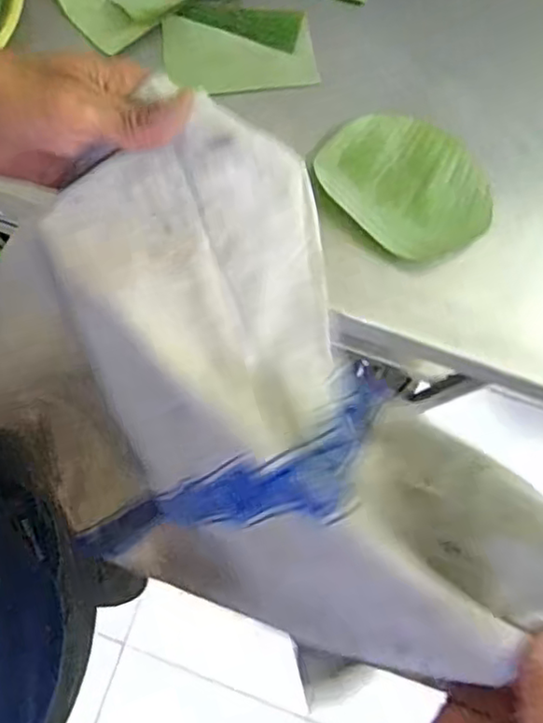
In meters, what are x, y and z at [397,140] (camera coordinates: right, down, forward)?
(0.142, -0.260, 0.735)

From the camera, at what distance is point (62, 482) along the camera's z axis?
1.522 ft

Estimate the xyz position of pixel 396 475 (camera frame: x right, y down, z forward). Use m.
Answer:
(0.063, 0.057, 0.348)

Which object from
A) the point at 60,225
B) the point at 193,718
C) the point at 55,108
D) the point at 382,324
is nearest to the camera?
the point at 55,108

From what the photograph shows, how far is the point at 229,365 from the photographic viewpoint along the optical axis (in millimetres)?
291

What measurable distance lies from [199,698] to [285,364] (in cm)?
132.1

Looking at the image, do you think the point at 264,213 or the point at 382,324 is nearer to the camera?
the point at 264,213

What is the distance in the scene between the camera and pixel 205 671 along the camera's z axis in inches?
55.83

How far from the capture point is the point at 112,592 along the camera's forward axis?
140.2 centimetres

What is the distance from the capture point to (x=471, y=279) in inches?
27.91

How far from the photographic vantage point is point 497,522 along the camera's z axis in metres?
0.315

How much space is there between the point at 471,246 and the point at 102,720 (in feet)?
4.132

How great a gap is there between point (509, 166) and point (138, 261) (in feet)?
2.077

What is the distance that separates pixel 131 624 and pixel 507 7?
1.351 meters

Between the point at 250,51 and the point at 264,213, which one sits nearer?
the point at 264,213

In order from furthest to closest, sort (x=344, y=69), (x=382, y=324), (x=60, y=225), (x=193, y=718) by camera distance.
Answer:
(x=193, y=718)
(x=344, y=69)
(x=382, y=324)
(x=60, y=225)

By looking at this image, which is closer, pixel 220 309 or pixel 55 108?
pixel 55 108

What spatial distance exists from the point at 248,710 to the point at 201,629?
7.21 inches

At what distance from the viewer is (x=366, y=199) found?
2.331 ft

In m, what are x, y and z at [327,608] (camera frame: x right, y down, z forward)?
(0.026, 0.123, 0.340)

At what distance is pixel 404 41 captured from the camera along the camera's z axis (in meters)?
0.800

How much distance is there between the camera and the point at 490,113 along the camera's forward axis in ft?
2.592

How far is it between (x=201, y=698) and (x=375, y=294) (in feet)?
3.608
